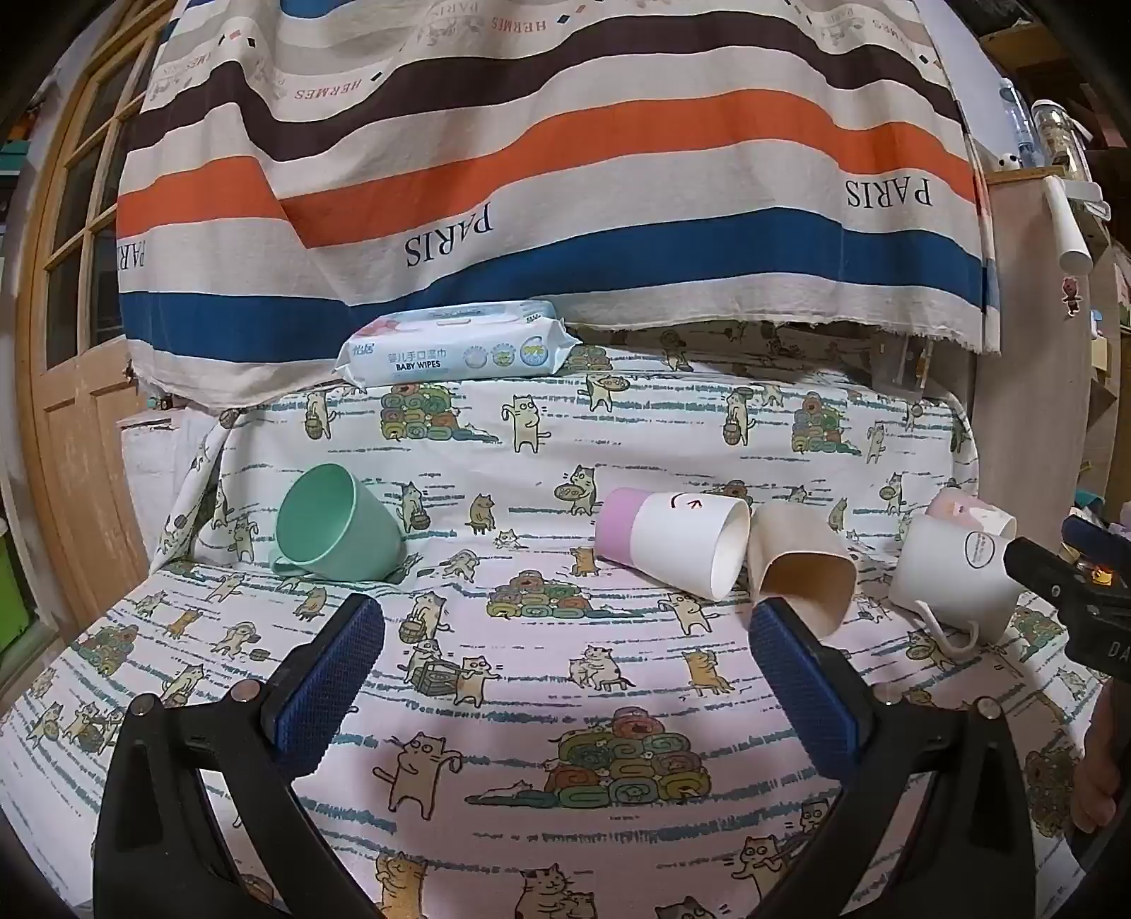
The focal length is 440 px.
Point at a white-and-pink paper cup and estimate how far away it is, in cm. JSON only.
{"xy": [685, 541], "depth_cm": 29.4}
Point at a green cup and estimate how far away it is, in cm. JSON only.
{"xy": [347, 543], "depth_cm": 30.3}
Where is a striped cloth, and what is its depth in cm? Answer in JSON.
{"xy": [331, 164], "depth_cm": 30.7}
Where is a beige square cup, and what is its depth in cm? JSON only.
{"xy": [799, 534], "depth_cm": 26.6}
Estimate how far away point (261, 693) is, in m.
0.06
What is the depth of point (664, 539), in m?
0.31
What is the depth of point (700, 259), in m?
0.39
